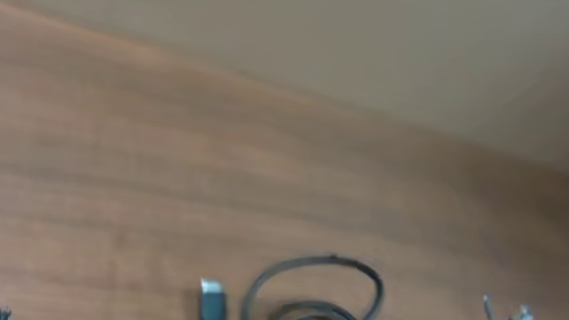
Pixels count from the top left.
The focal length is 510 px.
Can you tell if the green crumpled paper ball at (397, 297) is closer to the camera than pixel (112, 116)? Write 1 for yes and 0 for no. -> Green crumpled paper ball not visible
